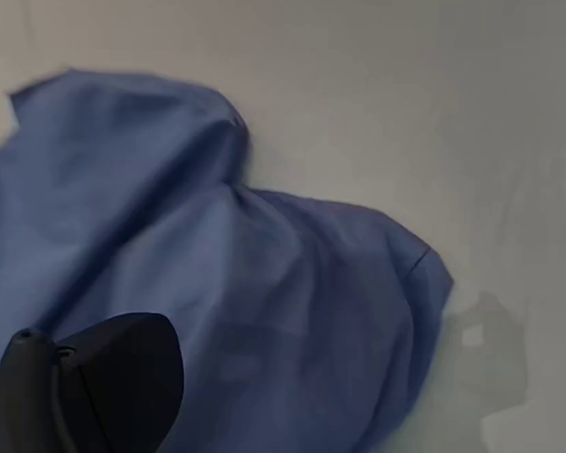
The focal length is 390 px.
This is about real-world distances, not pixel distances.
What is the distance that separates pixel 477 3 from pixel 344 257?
33.1cm

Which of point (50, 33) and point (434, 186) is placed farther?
point (50, 33)

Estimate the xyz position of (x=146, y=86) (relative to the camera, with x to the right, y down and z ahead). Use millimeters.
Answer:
(-111, -102, 282)

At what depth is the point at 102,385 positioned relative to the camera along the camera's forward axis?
0.083 m

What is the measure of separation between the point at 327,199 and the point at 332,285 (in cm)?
6.3

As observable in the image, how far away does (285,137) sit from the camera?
26.5cm

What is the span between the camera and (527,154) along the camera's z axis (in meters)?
0.241

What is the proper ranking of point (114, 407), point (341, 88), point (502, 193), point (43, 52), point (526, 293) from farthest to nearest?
1. point (43, 52)
2. point (341, 88)
3. point (502, 193)
4. point (526, 293)
5. point (114, 407)

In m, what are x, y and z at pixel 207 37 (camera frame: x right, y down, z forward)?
(-0.076, -0.168, 0.325)

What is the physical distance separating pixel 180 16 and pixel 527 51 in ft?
1.153

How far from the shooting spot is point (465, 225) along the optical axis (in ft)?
0.732

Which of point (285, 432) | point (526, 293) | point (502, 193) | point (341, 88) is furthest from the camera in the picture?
point (341, 88)

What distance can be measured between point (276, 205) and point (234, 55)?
0.161 meters

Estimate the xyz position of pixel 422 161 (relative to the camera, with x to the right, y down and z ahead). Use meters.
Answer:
(0.094, -0.042, 0.247)

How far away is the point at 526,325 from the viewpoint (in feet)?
0.626

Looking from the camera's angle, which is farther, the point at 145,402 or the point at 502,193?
the point at 502,193

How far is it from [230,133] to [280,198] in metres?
0.058

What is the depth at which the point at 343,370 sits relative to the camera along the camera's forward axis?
18.0 cm

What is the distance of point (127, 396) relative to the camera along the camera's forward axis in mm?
92

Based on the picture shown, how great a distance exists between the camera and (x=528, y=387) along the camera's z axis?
0.176m

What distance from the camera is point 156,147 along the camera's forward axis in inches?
9.64

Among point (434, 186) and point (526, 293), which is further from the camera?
point (434, 186)

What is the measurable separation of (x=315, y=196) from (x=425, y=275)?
0.084 meters
